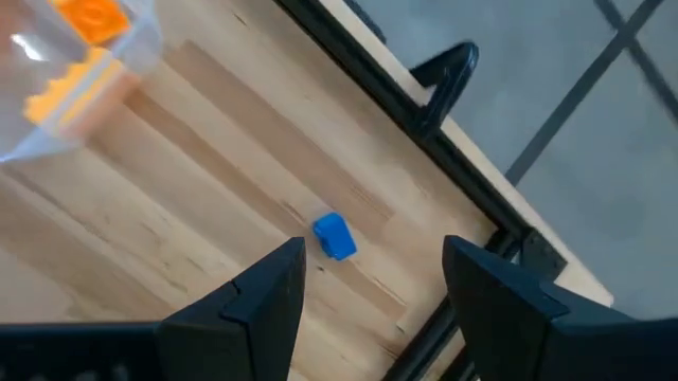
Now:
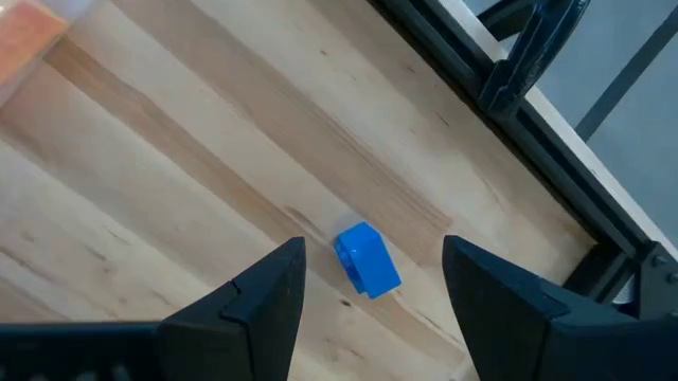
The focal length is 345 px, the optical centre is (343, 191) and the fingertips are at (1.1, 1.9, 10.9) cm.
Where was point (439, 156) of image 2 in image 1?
[384, 165]
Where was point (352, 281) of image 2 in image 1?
[325, 252]
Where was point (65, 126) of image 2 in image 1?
[134, 145]
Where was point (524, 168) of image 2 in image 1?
[444, 175]
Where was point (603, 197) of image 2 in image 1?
[497, 197]
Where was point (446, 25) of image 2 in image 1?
[388, 82]
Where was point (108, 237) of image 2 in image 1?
[159, 219]
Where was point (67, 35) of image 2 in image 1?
[140, 87]
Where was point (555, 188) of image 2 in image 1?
[465, 190]
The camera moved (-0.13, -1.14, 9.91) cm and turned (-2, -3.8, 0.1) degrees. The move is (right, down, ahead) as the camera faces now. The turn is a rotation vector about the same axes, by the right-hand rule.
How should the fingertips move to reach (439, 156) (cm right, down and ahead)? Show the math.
Same point in image 1: (384, 165)
Lens distortion: small
With the camera's turn undone = (384, 165) rotated by (2, 3.8, -0.1) degrees = (408, 152)
Disparity in x = 408 - 439 = -31 px
Pixels from centre = 408 - 343 = 65 px
Depth = (focal length * move right - pixels from centre * move ahead) / disparity = (345 * (-0.13) - 65 * 9.91) / (-31) = (-44.85 - 644.15) / (-31) = -689 / (-31) = 22.2 cm
Right of the camera = (x - centre x) * depth / focal length = (439 - 343) * 22.2 / 345 = 6.2 cm
Down from the camera = (y - centre y) * depth / focal length = (156 - 191) * 22.2 / 345 = -2.3 cm
Offset = (right, down, depth) - fingertips = (6.2, -2.3, 22.2) - (1.1, 1.9, 10.9) = (5.1, -4.2, 11.3) cm
Is that point where the fingertips would close? no
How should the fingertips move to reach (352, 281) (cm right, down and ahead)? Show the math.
Same point in image 1: (325, 252)
Lens distortion: small
With the camera's turn undone = (325, 252) rotated by (2, 3.8, -0.1) degrees = (348, 240)
Disparity in y = 240 - 281 = -41 px
Pixels from centre = 240 - 191 = 49 px
Depth = (focal length * move down - pixels from centre * move ahead) / disparity = (345 * (-1.14) - 49 * 9.91) / (-41) = (-393.3 - 485.59) / (-41) = -878.89 / (-41) = 21.4 cm
Right of the camera = (x - centre x) * depth / focal length = (352 - 343) * 21.4 / 345 = 0.6 cm
Down from the camera = (y - centre y) * depth / focal length = (281 - 191) * 21.4 / 345 = 5.6 cm
Offset = (right, down, depth) - fingertips = (0.6, 5.6, 21.4) - (1.1, 1.9, 10.9) = (-0.5, 3.7, 10.5) cm
Is that point where the fingertips would close? no
